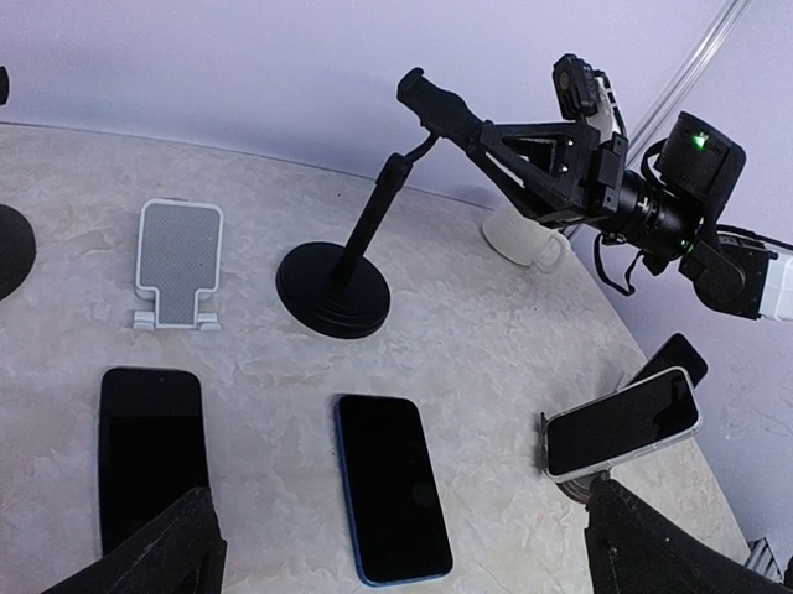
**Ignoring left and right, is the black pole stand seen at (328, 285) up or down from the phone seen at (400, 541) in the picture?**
Up.

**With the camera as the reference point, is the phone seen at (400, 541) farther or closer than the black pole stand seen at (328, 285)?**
Closer.

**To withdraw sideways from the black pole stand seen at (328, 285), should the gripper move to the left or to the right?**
Right.

